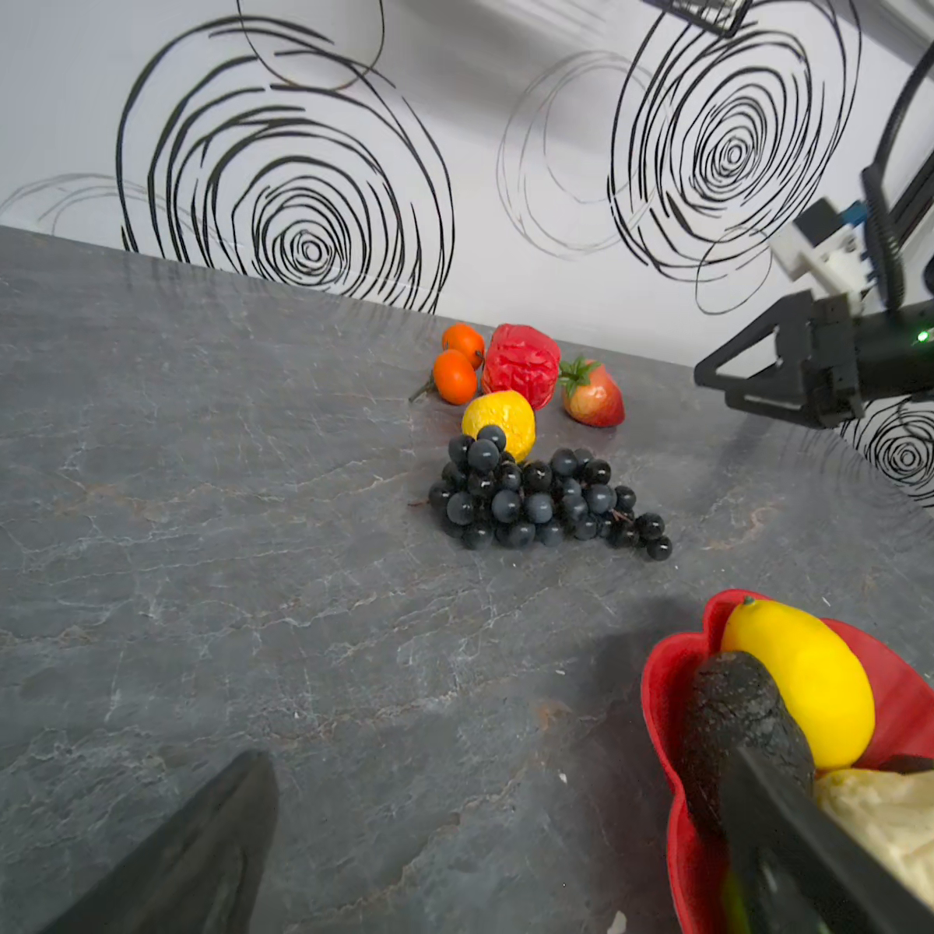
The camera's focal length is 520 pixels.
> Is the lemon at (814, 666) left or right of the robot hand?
right
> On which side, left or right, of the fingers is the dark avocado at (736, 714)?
right
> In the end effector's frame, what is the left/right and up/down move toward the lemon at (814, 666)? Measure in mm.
right: 153, then down: 106
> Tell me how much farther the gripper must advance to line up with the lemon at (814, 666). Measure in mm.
125
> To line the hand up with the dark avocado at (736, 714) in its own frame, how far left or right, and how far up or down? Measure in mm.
right: 102, then down: 102
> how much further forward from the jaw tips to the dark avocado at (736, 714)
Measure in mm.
95
